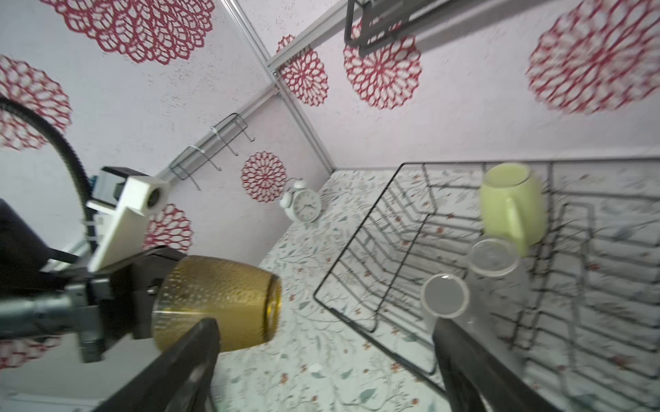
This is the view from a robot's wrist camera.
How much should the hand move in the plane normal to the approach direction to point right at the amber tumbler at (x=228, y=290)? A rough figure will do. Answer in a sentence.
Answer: It's 8 centimetres to the left and 4 centimetres down in the gripper's frame.
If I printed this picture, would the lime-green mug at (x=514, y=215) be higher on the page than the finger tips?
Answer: Yes.
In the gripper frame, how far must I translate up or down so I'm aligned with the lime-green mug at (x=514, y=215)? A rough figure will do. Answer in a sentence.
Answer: Go 7 centimetres down.
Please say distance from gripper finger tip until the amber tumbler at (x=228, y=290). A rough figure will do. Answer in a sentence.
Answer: The gap is 11 centimetres.
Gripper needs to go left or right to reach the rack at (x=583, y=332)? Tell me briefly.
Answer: right
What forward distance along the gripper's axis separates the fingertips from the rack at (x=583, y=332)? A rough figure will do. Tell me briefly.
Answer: Still 13 centimetres.
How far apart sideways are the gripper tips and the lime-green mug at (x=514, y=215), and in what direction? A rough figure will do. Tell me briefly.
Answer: From here, 25 centimetres to the right.
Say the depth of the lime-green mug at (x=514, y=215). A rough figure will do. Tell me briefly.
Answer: About 32 centimetres from the camera.
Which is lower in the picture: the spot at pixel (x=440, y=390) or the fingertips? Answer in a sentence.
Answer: In the picture, the spot at pixel (x=440, y=390) appears lower than the fingertips.
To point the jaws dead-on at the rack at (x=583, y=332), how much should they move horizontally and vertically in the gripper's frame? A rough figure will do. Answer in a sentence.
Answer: The alignment correction needed for the rack at (x=583, y=332) in the gripper's own frame is 31 centimetres to the right and 17 centimetres down.
